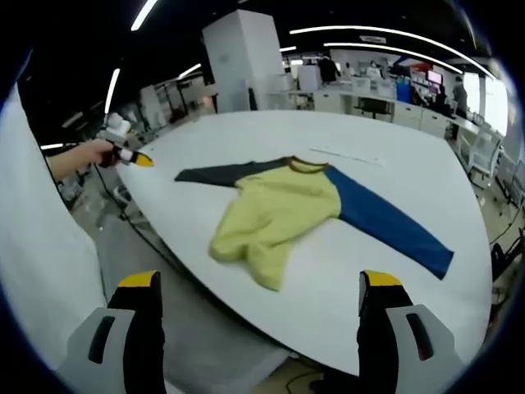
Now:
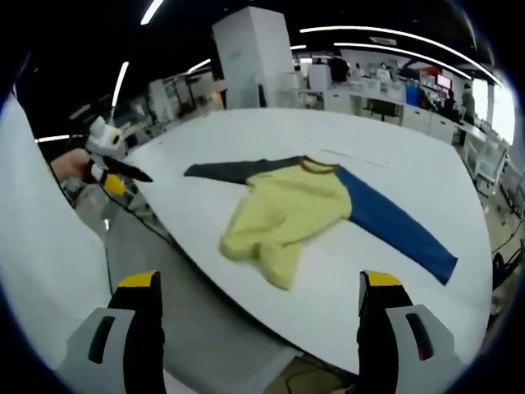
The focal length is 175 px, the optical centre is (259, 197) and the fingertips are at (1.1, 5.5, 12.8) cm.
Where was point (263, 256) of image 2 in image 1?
[251, 257]
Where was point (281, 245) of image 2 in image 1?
[269, 245]
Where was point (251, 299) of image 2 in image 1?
[240, 300]
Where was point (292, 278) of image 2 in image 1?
[281, 278]
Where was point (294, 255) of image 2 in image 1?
[282, 256]
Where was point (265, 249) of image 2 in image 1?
[252, 251]
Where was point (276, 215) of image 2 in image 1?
[264, 216]
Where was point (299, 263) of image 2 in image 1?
[287, 263]
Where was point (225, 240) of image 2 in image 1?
[214, 242]
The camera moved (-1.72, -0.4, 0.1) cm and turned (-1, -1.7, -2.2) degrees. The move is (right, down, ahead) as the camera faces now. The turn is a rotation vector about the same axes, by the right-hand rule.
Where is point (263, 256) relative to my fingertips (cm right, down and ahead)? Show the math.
Same point in image 1: (251, 257)
Lens distortion: small
Corrected for the turn = (251, 257) rotated by (1, 1.7, 2.2) degrees = (254, 253)
Parallax in x = 254 − 263 = -9 px, too small to triangulate
Estimated depth ≈ 29.3 cm
Right of the camera ≈ 0.8 cm
Down from the camera ≈ 10.3 cm
From the fingertips = (right, down, depth) − fingertips = (0.8, 10.3, 29.3) − (1.1, 5.5, 12.8) = (-0.3, 4.8, 16.5) cm
Between the fingers? no
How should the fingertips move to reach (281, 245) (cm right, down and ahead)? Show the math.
Same point in image 1: (269, 245)
Lens distortion: small
Corrected for the turn = (269, 245) rotated by (1, 1.7, 2.2) degrees = (272, 242)
Parallax in x = 272 − 281 = -9 px, too small to triangulate
Estimated depth ≈ 30.8 cm
Right of the camera ≈ 4.1 cm
Down from the camera ≈ 8.6 cm
From the fingertips = (right, down, depth) − fingertips = (4.1, 8.6, 30.8) − (1.1, 5.5, 12.8) = (3.0, 3.1, 18.0) cm
Between the fingers? no
